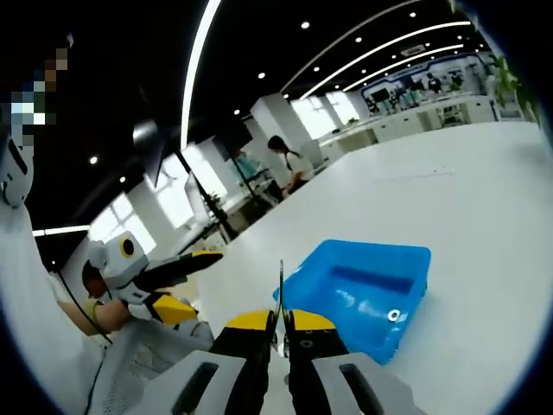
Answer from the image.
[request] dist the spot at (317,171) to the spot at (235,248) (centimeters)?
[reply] about 180.6 cm
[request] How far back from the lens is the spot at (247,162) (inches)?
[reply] about 72.7 in
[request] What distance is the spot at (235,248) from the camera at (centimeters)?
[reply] about 65.8 cm
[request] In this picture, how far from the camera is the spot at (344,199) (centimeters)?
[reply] about 51.3 cm
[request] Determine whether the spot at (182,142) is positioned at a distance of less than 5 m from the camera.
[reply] yes
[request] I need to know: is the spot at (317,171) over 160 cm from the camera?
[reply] yes
